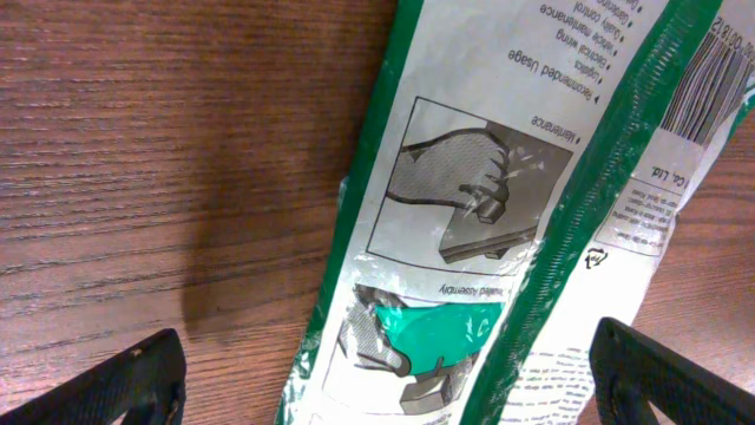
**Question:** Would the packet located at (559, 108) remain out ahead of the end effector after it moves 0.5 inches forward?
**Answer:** yep

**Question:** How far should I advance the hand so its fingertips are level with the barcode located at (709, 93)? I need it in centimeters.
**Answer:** 4.7

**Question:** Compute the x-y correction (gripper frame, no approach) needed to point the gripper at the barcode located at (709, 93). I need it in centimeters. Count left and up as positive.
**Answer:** (-9.9, 5.4)

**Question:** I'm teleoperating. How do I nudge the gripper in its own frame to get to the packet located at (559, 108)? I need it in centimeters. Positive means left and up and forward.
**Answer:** (-4.7, 5.3, 2.9)

